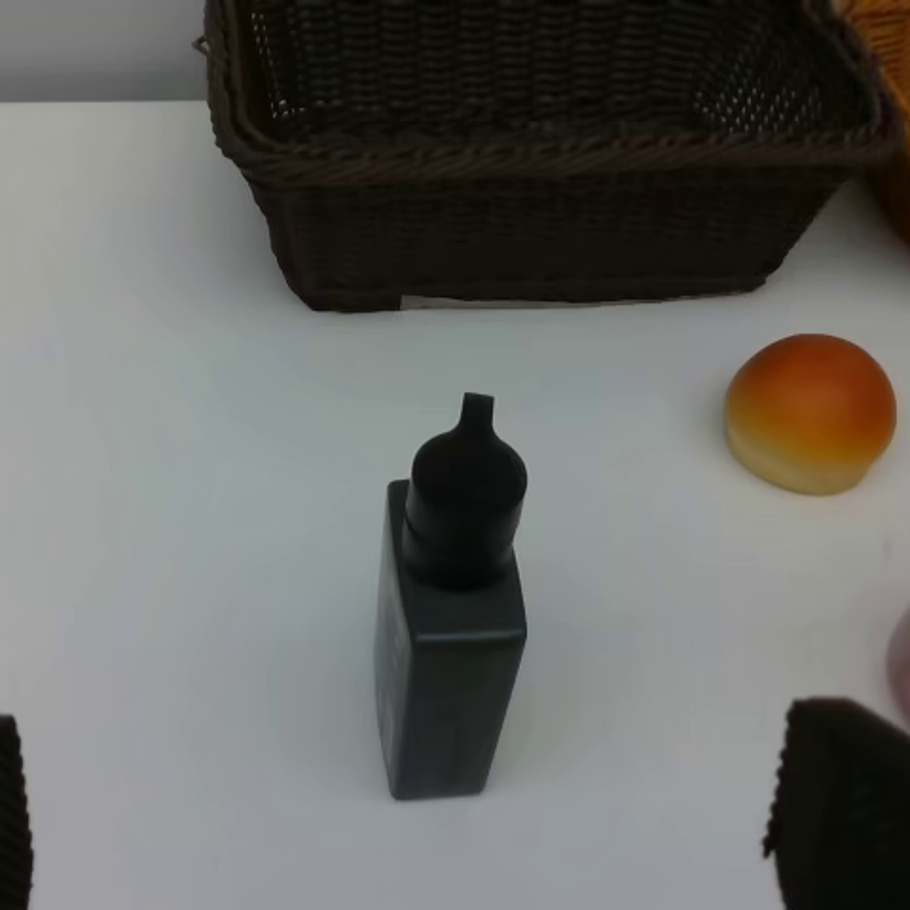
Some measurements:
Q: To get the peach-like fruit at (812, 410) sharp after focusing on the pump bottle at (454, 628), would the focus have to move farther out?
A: yes
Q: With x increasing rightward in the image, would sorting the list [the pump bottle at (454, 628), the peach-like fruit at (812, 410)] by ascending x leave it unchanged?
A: yes
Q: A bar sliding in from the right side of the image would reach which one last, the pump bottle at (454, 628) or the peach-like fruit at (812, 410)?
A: the pump bottle
